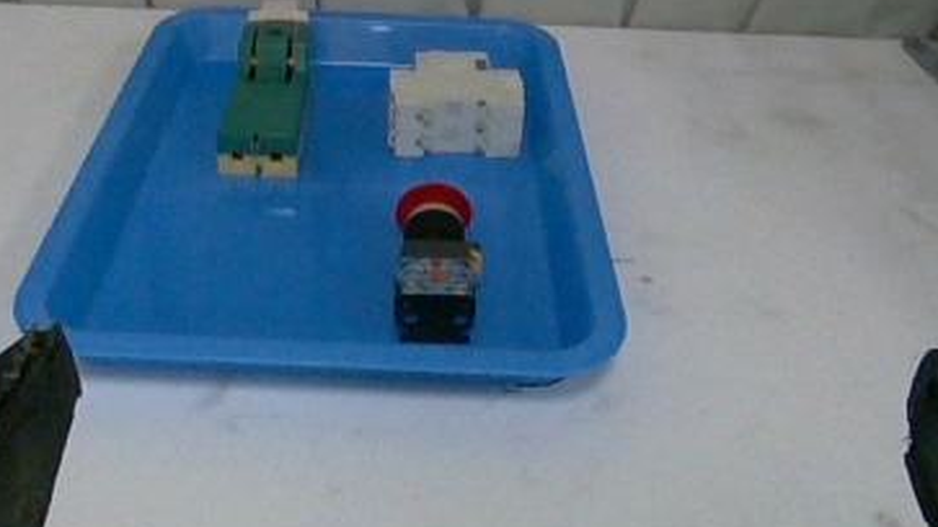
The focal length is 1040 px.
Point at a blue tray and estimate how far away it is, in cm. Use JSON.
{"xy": [171, 264], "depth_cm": 51.3}
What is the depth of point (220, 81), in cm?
67.4
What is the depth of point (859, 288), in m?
0.515
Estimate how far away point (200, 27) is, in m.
0.684
